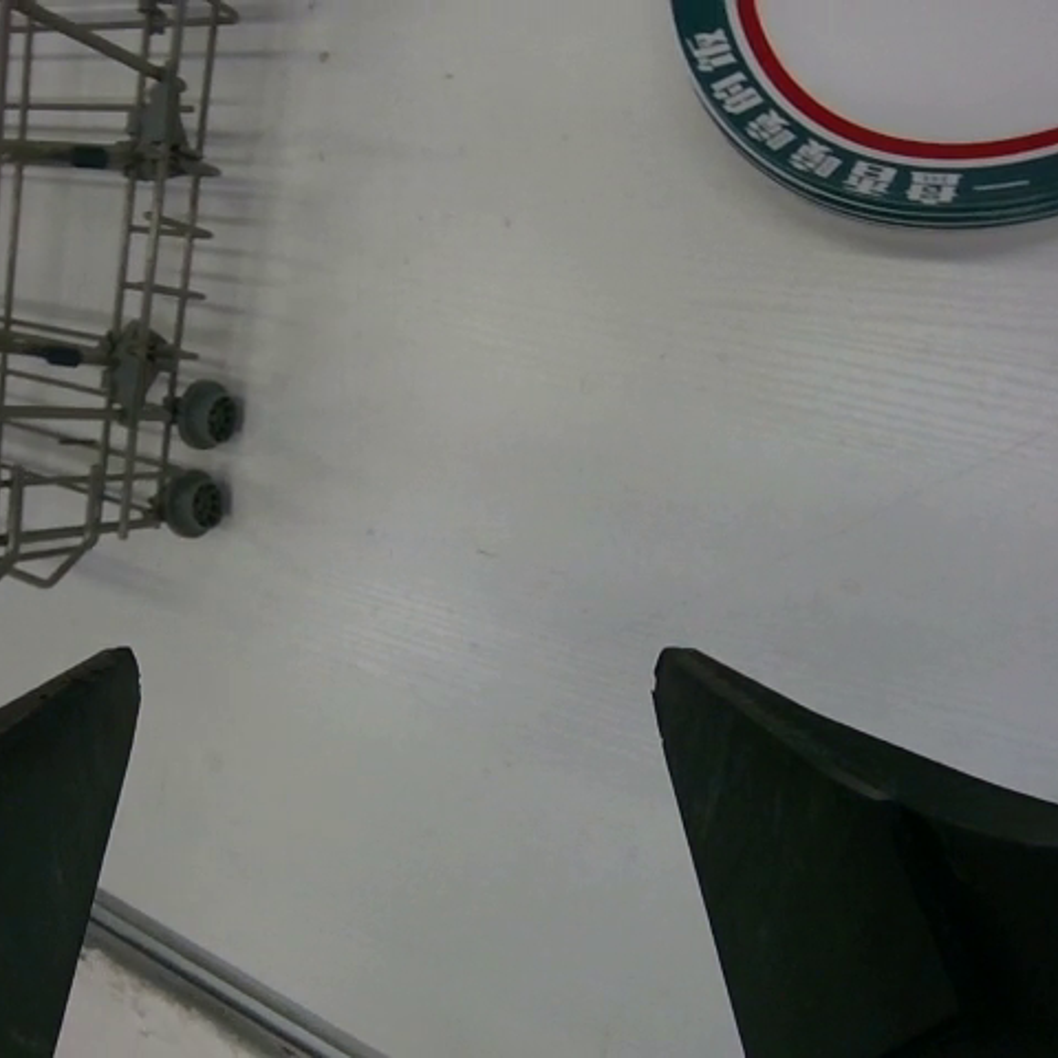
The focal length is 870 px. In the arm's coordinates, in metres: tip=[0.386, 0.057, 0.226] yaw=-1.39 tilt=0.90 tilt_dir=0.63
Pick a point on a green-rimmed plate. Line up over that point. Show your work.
Green-rimmed plate: at (889, 133)
Spot straight below the gripper: (672, 562)
Error right in the image ≈ 0.077 m
Error up in the image ≈ 0.154 m
Image right, in the arm's axes = (cos(yaw), sin(yaw)) = (cos(-1.39), sin(-1.39)) = (0.180, -0.984)
Image up, in the arm's axes = (-sin(yaw), cos(yaw)) = (0.984, 0.180)
Move = error right * image right + error up * image up = 0.077 * (0.180, -0.984) + 0.154 * (0.984, 0.180) = (0.165, -0.048) m
Target = tip + move = (0.386, 0.057) + (0.165, -0.048) = (0.551, 0.009) m
Length of the move = sqrt(0.165^2 + (-0.048)^2) = 0.172 m
Already lined up (within 0.02 m)? 0.172 >= 0.02, so no
